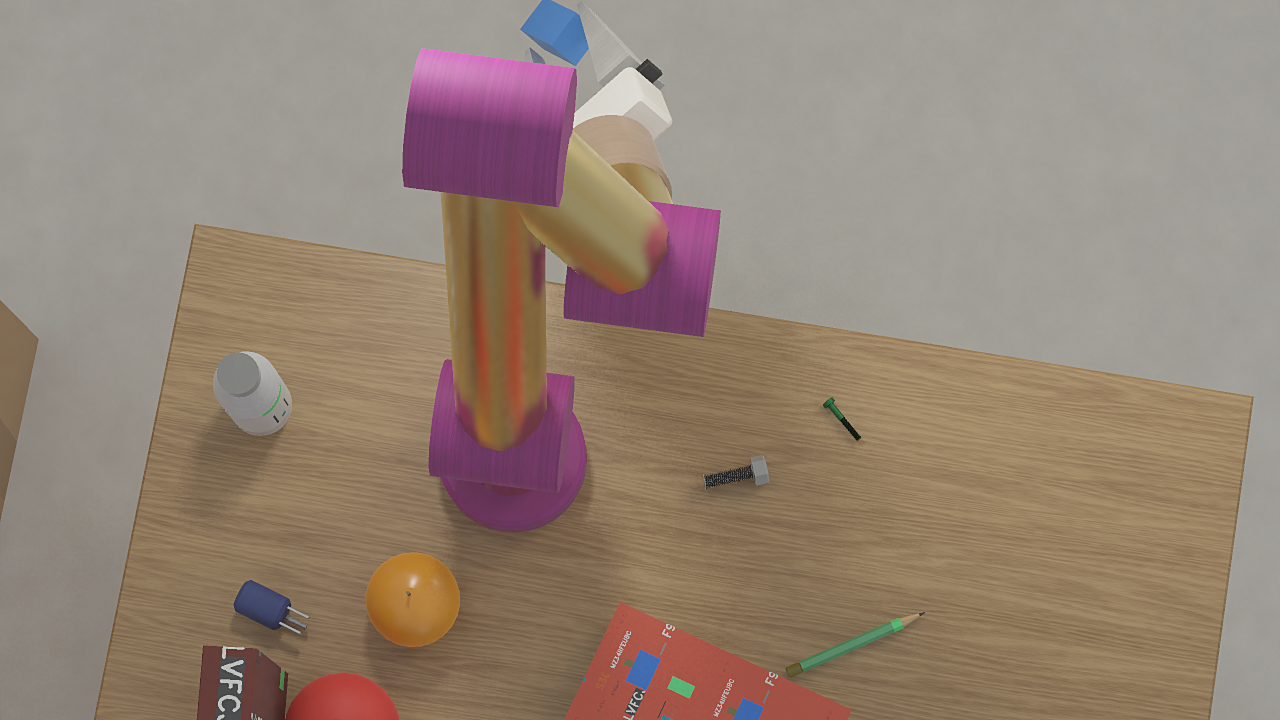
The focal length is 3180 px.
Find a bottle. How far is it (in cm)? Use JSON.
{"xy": [252, 393], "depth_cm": 227.3}
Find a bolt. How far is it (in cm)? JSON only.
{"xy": [745, 473], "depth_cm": 235.1}
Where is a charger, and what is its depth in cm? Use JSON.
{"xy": [266, 607], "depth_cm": 232.5}
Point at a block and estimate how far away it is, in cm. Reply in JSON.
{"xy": [557, 31], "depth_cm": 224.3}
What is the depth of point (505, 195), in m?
1.852
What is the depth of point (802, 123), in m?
3.133
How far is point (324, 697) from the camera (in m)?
2.265
